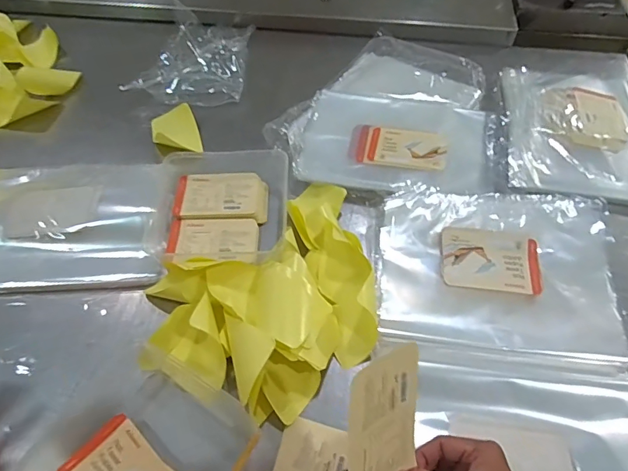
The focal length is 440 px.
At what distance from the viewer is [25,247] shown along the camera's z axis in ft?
2.127

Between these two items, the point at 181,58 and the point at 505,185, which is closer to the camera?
the point at 505,185

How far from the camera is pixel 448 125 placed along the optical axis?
77.0 centimetres

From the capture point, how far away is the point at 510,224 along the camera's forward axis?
2.065 feet

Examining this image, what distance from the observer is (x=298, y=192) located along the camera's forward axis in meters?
0.722

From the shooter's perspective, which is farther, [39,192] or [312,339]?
[39,192]

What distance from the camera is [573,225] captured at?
622 millimetres

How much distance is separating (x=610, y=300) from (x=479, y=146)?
1.030ft

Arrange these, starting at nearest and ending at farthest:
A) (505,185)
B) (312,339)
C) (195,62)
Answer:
(312,339) → (505,185) → (195,62)

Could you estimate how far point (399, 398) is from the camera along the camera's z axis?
13.67 inches

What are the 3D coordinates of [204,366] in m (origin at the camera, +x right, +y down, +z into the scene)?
(-0.140, 0.168, 0.566)

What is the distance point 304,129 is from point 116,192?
334mm

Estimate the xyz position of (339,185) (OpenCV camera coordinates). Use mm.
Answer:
(42, -80, 715)

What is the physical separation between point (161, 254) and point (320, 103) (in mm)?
412

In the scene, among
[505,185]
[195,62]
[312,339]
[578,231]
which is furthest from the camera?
[195,62]

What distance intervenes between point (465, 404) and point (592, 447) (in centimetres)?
13.8

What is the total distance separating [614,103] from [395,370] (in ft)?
2.486

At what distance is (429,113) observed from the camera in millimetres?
794

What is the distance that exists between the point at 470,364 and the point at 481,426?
71mm

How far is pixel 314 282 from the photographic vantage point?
606 millimetres

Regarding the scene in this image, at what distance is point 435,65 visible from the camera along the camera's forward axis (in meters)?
0.871

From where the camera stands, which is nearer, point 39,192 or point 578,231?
point 578,231

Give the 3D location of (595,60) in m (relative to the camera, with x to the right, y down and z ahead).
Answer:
(0.609, -0.379, 0.959)
